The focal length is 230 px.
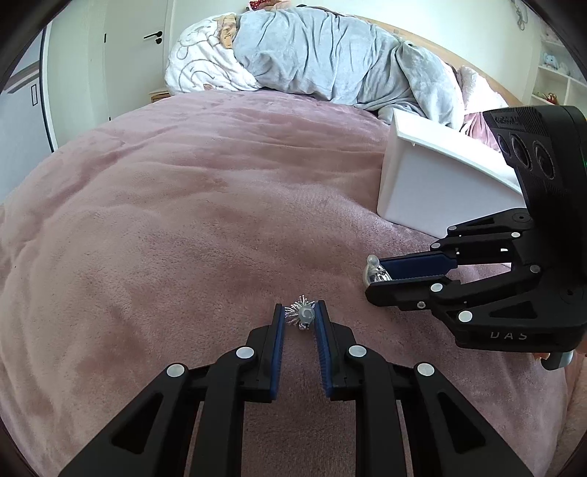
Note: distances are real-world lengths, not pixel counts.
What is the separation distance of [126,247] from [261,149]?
23.1 centimetres

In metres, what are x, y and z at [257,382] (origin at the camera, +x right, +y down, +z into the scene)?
(-0.013, 0.044, 0.068)

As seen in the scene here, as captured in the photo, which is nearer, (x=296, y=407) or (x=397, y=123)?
(x=296, y=407)

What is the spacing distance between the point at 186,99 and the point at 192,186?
44.0cm

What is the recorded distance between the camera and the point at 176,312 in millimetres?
120

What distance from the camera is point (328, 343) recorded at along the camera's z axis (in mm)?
84

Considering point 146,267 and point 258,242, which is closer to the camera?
point 146,267

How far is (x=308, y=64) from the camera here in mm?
550

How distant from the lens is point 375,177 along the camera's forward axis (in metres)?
0.290

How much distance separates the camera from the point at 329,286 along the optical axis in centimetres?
15.4

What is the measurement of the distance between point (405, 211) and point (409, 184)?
0.109 ft

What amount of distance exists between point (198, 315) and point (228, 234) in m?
0.070

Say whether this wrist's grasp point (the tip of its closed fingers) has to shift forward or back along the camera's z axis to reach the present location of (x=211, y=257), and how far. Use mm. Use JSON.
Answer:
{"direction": "forward", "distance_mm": 20}

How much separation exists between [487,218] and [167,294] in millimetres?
233

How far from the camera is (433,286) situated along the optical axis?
106 millimetres

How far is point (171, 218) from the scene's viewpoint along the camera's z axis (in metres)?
0.168

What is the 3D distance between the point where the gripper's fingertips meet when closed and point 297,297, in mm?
15

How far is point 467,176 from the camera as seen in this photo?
0.151 m

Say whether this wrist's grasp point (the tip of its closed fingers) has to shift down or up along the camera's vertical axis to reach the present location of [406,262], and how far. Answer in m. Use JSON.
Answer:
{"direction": "up", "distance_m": 0.028}

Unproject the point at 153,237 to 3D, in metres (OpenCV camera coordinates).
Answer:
(-0.110, -0.012, 0.150)

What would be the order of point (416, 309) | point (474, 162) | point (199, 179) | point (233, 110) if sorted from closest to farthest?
point (416, 309) < point (474, 162) < point (199, 179) < point (233, 110)

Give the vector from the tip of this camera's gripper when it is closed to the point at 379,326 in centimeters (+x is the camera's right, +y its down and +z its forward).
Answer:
(5.6, 1.4, 0.7)

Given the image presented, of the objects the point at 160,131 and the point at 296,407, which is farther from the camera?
the point at 160,131

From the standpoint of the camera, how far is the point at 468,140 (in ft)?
0.762

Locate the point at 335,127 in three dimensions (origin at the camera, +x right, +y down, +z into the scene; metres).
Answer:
(0.089, -0.277, 0.437)

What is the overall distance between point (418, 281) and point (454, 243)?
4.6cm

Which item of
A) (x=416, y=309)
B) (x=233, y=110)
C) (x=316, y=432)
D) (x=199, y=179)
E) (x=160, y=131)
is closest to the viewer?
(x=316, y=432)
